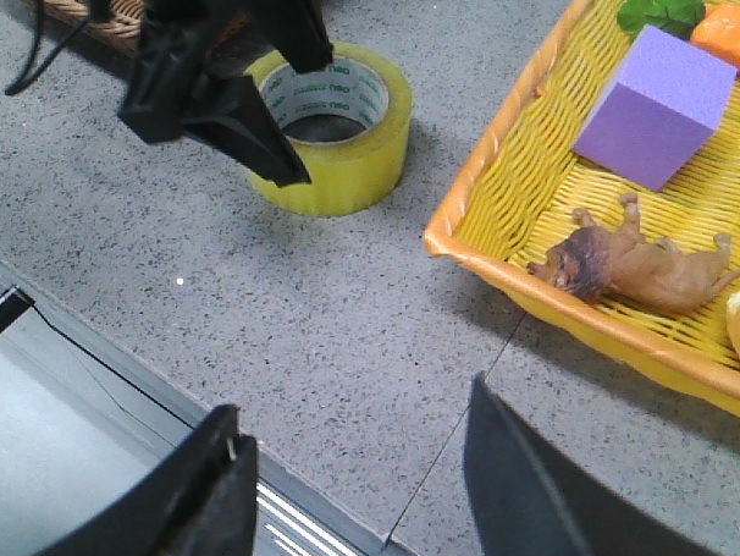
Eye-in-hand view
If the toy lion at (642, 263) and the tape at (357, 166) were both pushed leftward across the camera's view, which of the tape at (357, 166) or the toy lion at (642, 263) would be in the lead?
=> The tape.
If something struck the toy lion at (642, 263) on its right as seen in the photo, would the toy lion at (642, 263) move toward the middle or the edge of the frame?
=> The middle.
